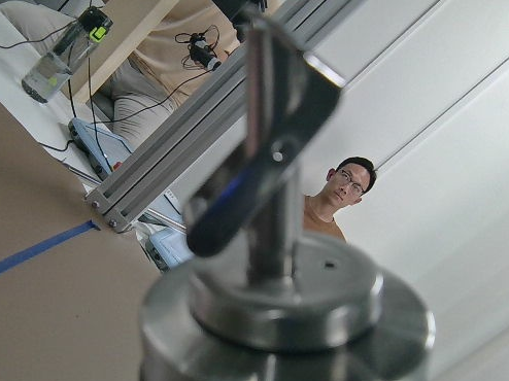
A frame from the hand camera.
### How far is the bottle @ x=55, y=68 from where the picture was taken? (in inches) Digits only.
40.1

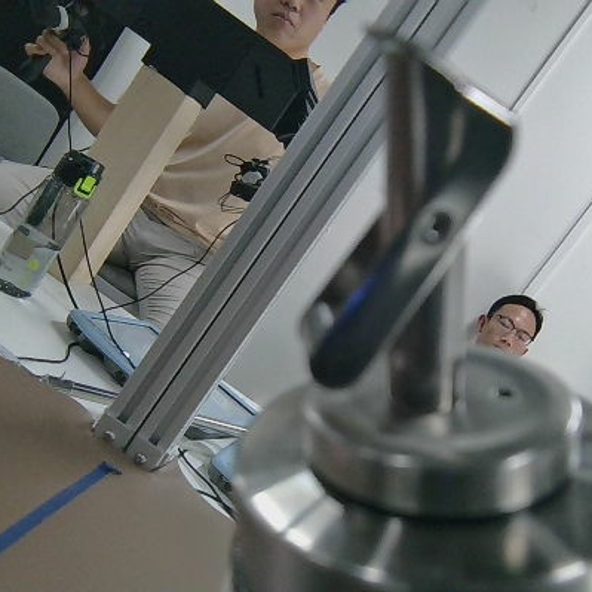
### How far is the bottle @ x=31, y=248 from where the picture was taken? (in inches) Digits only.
39.9

